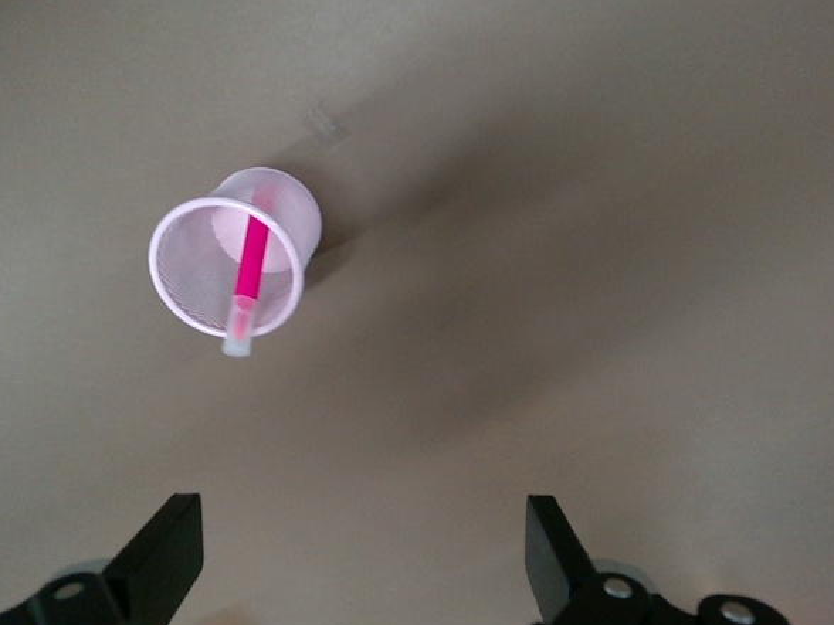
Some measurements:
the pink marker at x=243, y=282 left/right of gripper:
Left
